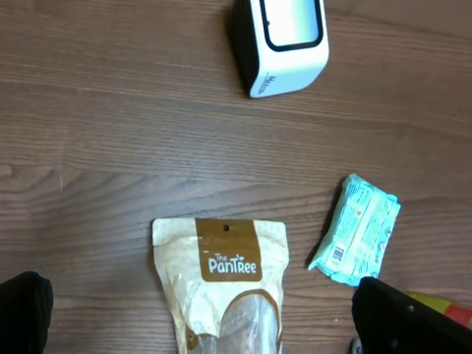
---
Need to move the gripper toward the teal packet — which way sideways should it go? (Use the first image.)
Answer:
Right.
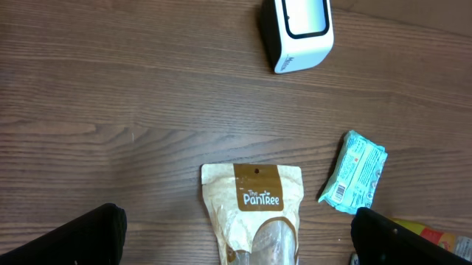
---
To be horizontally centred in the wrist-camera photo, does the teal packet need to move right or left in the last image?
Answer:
Left.
